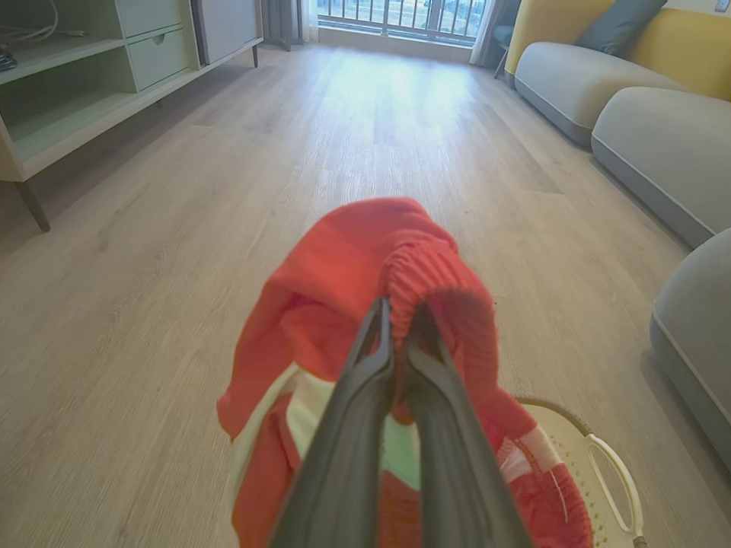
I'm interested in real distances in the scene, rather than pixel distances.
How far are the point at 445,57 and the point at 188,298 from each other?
3518 millimetres

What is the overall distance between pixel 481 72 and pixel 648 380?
3084mm

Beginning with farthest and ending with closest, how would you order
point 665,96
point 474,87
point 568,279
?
point 474,87 → point 665,96 → point 568,279

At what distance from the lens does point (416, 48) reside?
132.80 inches

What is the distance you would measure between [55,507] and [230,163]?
106.1 cm

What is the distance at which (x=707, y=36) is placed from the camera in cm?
156.8

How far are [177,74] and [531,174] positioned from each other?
1.43 meters

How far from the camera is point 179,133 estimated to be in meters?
1.50

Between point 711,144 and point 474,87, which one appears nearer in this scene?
point 711,144

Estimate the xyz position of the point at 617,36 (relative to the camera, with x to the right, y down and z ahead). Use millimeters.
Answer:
(1556, -1484, 2060)

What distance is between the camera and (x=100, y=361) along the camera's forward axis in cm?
70.1

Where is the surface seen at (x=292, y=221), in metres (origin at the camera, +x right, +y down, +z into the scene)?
(-0.204, -0.150, 1.073)

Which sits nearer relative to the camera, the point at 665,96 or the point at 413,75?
the point at 665,96

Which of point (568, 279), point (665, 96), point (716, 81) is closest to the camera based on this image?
point (568, 279)

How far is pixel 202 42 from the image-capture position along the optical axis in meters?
1.55

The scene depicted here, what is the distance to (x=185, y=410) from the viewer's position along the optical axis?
0.63m

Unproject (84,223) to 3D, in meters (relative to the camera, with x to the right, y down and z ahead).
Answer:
(-0.718, -0.131, 1.014)

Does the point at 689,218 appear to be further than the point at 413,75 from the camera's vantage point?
No

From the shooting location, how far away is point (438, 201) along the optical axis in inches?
48.29

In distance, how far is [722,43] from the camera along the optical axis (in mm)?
1482

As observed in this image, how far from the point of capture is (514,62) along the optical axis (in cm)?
267.6

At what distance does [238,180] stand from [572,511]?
1256 millimetres

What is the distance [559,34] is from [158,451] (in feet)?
10.55
